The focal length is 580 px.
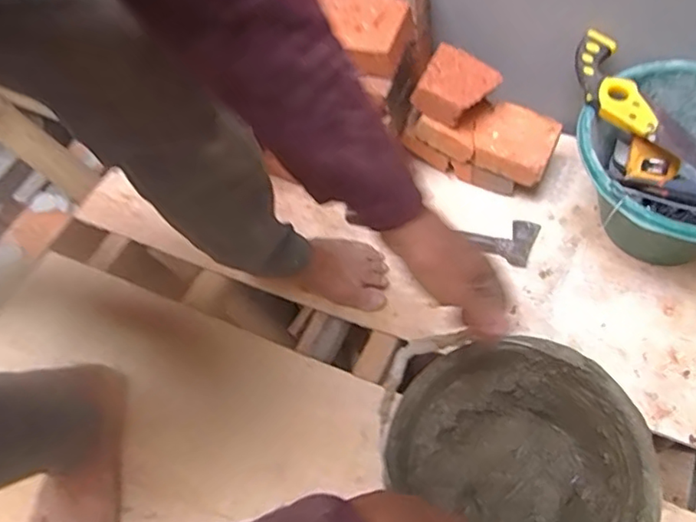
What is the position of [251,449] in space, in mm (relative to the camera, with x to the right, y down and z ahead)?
(-115, 234, 767)

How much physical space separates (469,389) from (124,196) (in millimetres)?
652

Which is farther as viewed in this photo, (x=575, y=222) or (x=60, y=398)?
(x=575, y=222)

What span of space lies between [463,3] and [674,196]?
0.385 meters

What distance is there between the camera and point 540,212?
2.727 feet

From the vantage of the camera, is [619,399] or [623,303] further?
[623,303]

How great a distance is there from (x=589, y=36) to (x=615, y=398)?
474 mm

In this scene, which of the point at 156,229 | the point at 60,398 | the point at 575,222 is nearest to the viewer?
the point at 60,398

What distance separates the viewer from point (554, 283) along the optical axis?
0.773 meters

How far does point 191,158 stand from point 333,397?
368mm

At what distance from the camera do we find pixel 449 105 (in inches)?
29.70

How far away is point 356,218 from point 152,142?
1.340 ft

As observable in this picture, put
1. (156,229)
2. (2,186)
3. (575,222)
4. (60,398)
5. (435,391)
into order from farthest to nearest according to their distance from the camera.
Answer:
(2,186) → (156,229) → (575,222) → (60,398) → (435,391)

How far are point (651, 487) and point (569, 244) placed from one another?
0.384m

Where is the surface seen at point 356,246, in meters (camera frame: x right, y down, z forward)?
(0.016, -0.022, 0.844)

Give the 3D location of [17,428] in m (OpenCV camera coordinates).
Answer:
(-0.309, 0.158, 0.619)

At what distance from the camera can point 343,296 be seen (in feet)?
2.680

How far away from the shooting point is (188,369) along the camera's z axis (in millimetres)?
827

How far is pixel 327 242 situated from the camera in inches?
33.33

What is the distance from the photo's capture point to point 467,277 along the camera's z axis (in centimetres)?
41.0

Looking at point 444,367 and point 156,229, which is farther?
point 156,229

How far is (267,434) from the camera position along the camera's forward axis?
770 mm

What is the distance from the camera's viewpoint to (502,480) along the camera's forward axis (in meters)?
0.594
